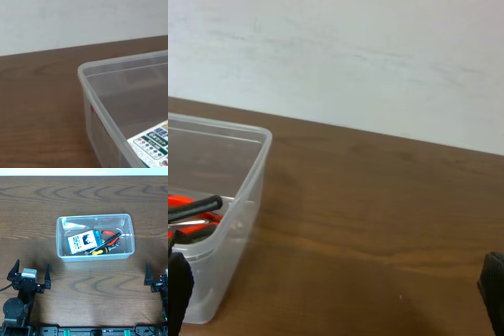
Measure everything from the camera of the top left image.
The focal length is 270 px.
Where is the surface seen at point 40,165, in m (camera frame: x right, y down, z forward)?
(-0.053, 0.099, 0.314)

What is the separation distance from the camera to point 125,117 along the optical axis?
1.270 ft

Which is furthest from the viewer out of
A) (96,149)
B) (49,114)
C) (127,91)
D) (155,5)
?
(155,5)

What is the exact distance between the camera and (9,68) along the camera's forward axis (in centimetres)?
53.9

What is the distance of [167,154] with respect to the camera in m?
0.28

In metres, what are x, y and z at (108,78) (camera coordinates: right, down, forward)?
(0.029, -0.007, 0.352)

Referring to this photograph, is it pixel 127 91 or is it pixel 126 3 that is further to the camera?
pixel 126 3

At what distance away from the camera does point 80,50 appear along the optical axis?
0.61m

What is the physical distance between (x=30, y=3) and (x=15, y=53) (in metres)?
0.12

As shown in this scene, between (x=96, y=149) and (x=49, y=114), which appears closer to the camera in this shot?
(x=96, y=149)

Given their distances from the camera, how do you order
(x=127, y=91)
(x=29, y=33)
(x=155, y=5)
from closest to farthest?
(x=127, y=91) → (x=29, y=33) → (x=155, y=5)

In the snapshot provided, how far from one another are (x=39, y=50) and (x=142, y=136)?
363 millimetres

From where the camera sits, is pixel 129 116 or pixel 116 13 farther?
pixel 116 13

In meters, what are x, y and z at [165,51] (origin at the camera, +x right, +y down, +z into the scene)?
(0.100, -0.041, 0.360)

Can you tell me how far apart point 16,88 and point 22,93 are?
0.070 feet

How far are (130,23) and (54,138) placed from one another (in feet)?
1.19

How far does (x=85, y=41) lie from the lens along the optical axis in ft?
2.04

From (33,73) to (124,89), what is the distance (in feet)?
0.70

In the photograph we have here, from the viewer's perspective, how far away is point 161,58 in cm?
36.0

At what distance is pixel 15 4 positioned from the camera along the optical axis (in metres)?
0.53

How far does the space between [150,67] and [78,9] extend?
0.883ft

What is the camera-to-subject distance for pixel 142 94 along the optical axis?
14.95 inches

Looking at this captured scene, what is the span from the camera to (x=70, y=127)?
0.38 m
